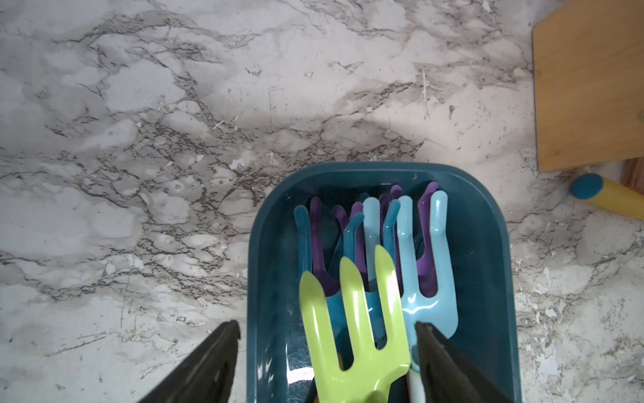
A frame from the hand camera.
- If a push sent the light-blue rake located at column 435, row 316 sliding away from the darker blue rake located at column 303, row 237, which direction would it head from the camera's viewpoint, left or right?
- Right
- Which direction, as seen by the camera, would carry the light-blue rake located at column 435, row 316 away from the darker blue rake located at column 303, row 237 rather than toward it: right or left?
- Right
- To drag the purple rake located at column 427, row 266 toward the centre of the photo, which way should it be pulled, right or left?
- Left
